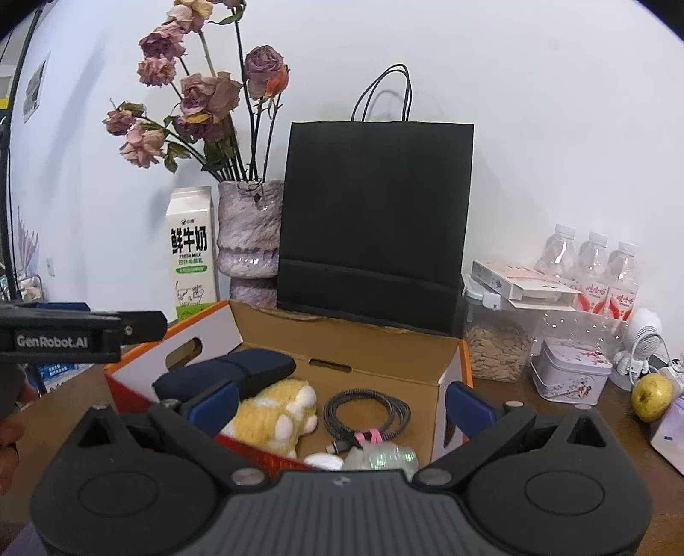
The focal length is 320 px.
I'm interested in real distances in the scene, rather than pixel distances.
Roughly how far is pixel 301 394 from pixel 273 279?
0.255 metres

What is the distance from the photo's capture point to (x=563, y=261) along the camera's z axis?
1.293ft

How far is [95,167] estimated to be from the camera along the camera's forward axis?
69.6cm

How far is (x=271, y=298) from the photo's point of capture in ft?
1.645

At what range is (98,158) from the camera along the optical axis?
26.93 inches

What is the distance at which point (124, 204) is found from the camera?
0.691 metres

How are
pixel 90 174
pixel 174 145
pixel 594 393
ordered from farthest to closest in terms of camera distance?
pixel 90 174 > pixel 174 145 > pixel 594 393

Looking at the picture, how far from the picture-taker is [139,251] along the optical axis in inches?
28.25

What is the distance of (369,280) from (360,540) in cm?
38.6

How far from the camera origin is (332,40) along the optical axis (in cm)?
41.0

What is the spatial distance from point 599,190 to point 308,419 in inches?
20.72

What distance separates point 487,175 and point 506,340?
0.810 feet

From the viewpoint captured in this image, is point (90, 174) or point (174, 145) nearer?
point (174, 145)

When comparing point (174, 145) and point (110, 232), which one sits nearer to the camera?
point (174, 145)

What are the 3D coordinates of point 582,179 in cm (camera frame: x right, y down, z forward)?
(37.1, -20.1, 35.9)

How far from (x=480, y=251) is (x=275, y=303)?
1.113 feet

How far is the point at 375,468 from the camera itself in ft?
0.638

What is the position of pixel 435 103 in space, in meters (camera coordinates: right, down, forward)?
(0.144, -0.319, 0.404)

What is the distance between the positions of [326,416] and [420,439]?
0.328 ft

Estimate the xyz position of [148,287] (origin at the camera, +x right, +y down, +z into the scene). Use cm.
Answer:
(-52.8, -5.8, 74.4)

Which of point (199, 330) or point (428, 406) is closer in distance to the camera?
point (428, 406)

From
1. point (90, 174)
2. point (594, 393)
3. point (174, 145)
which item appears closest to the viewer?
point (594, 393)

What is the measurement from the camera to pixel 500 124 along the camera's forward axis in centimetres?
38.2
